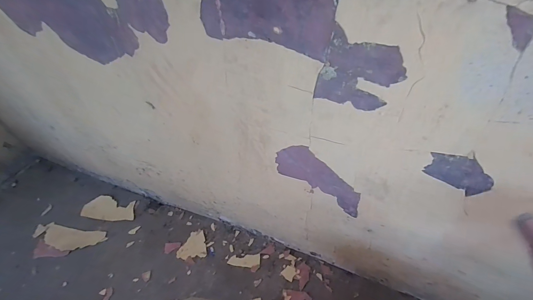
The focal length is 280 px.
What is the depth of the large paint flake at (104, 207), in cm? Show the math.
Edge pixels: (82, 207), (134, 214)
Actual span: about 17.1 cm
Span in pixels = sqrt((134 - 82)^2 + (214 - 207)^2) = 52 px
Depth = focal length * actual span / span in pixels = 280 * 17.1 / 52 = 92.1 cm
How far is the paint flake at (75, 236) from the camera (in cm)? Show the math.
Edge pixels: (45, 230), (105, 240)
Actual span: about 18.6 cm
Span in pixels = sqrt((105 - 45)^2 + (240 - 230)^2) = 61 px
Depth = focal length * actual span / span in pixels = 280 * 18.6 / 61 = 85.4 cm
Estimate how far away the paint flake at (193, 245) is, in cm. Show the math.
Edge pixels: (176, 252), (207, 252)
Actual span: about 8.8 cm
Span in pixels = 207 - 176 = 31 px
Depth = focal length * actual span / span in pixels = 280 * 8.8 / 31 = 79.5 cm
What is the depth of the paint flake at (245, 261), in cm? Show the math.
Edge pixels: (226, 262), (260, 260)
Actual span: about 8.9 cm
Span in pixels = sqrt((260 - 226)^2 + (262 - 260)^2) = 34 px
Depth = focal length * actual span / span in pixels = 280 * 8.9 / 34 = 73.3 cm
